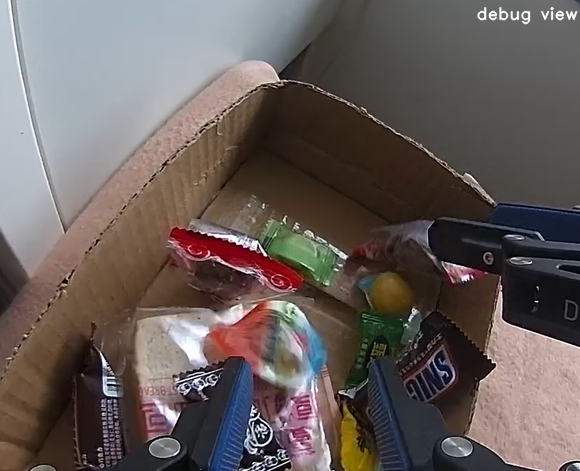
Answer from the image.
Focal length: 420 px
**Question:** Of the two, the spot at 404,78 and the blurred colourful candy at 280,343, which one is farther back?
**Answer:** the spot at 404,78

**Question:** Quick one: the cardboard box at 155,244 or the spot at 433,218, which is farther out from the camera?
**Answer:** the spot at 433,218

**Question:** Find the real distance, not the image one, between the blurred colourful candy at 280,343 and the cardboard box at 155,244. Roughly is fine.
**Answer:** 0.08 m

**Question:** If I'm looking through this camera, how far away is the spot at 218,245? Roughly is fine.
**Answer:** 0.17 m

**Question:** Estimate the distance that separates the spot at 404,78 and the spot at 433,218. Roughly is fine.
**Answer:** 0.54 m

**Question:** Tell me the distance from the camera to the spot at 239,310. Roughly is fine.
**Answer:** 0.18 m

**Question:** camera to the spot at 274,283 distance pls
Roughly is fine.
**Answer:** 0.17 m

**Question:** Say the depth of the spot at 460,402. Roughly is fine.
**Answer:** 0.17 m

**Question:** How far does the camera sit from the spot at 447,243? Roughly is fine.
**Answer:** 0.16 m

